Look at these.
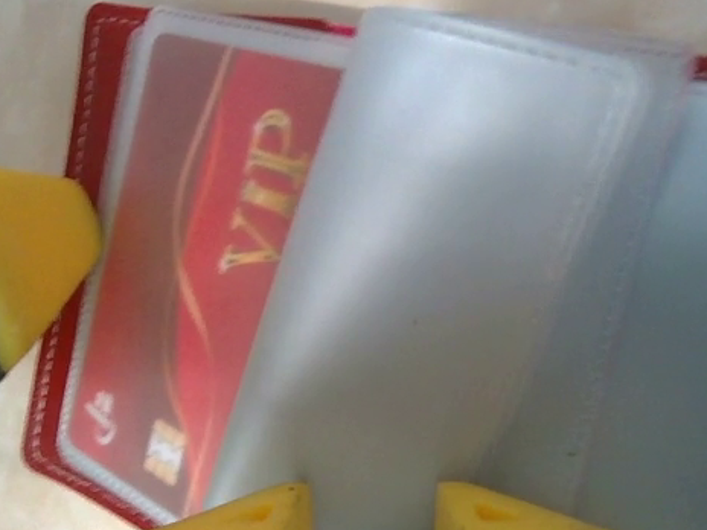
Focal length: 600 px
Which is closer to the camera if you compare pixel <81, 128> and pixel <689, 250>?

pixel <689, 250>

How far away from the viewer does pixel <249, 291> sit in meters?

0.105

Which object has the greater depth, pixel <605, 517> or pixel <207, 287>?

pixel <207, 287>

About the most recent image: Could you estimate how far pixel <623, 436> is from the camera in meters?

0.085

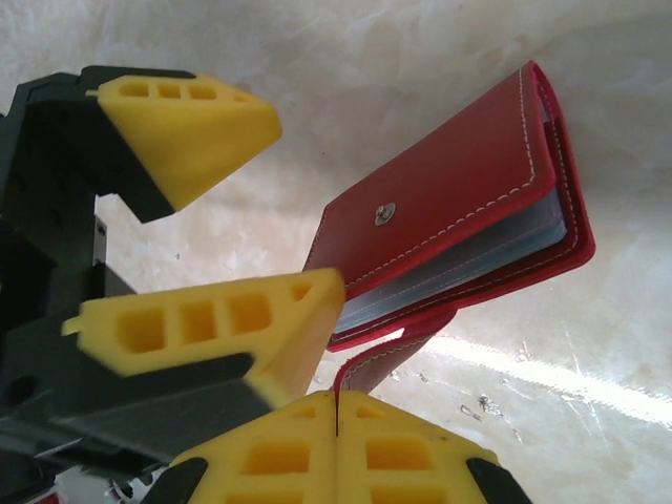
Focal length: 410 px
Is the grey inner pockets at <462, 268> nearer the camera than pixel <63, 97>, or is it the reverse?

grey inner pockets at <462, 268>

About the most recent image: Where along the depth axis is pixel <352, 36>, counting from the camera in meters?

0.185

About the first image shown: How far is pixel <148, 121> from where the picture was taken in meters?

0.117

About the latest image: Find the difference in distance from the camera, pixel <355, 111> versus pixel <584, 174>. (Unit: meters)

0.054

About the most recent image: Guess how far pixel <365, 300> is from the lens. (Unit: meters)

0.139

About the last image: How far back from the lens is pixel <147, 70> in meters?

0.156

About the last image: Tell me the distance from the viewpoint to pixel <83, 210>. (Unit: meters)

0.151

